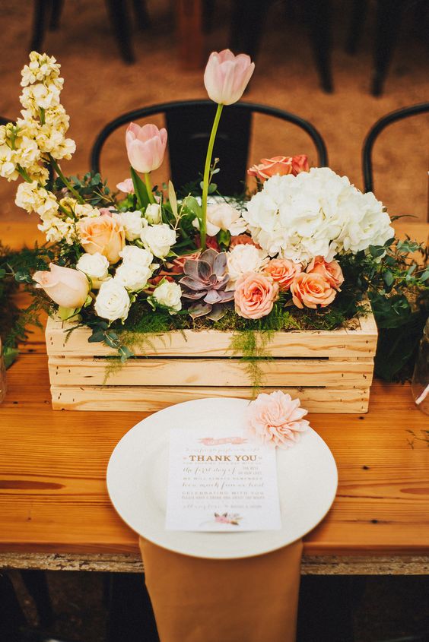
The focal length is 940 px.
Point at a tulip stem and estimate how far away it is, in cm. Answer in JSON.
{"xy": [207, 175], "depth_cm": 119.0}
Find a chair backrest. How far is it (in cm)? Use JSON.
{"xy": [197, 139], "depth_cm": 177.3}
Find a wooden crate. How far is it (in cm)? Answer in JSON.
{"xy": [212, 369], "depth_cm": 121.1}
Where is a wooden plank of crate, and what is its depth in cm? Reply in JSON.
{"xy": [220, 344], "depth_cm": 119.0}
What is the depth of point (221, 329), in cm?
119.0
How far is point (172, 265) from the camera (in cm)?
122.7
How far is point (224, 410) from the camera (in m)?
1.201
